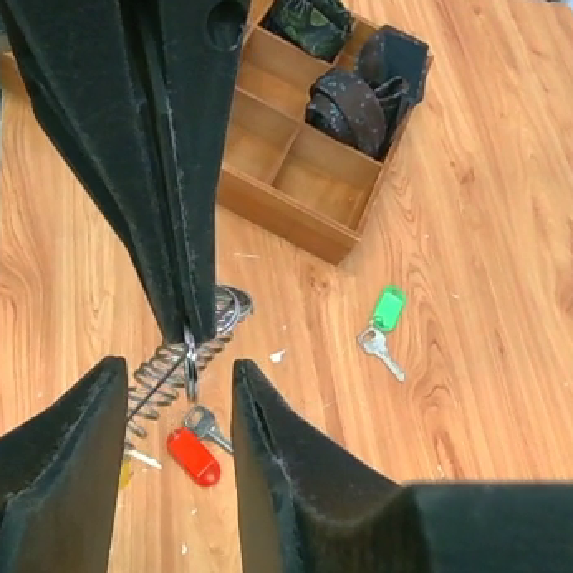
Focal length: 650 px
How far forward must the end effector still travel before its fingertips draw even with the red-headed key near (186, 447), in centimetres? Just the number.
13.7
